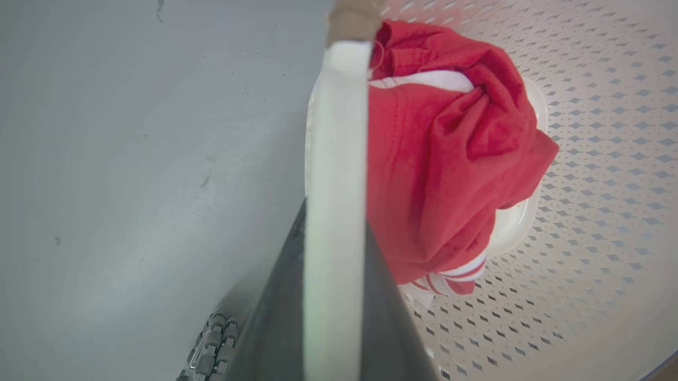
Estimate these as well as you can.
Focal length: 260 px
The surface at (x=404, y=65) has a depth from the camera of 6.0 inches.
